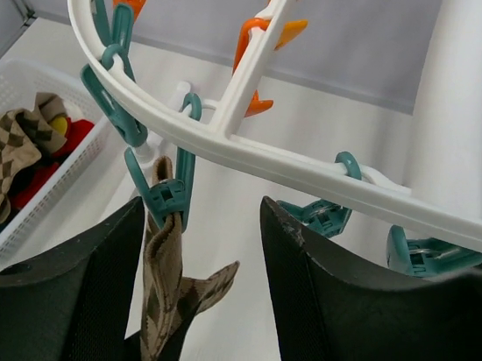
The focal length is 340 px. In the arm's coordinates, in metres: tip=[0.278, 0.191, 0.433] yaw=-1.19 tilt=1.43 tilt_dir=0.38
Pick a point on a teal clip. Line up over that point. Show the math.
Teal clip: at (158, 198)
Going straight down, the gripper lands at: (213, 318)
Offset right in the picture ≈ -0.019 m
Offset up in the picture ≈ 0.003 m
Picture right, in the arm's axes = (cos(yaw), sin(yaw)) = (cos(-1.19), sin(-1.19)) = (0.372, -0.928)
Picture up, in the arm's axes = (-sin(yaw), cos(yaw)) = (0.928, 0.372)
Move = offset right × picture right + offset up × picture up = -0.019 × (0.372, -0.928) + 0.003 × (0.928, 0.372) = (-0.004, 0.019) m
Goal = tip + move = (0.278, 0.191) + (-0.004, 0.019) = (0.274, 0.210) m
Length of the move = √((-0.004)² + 0.019²) = 0.019 m
Lined up to begin with (within 0.02 m)? 0.019 < 0.02, so yes
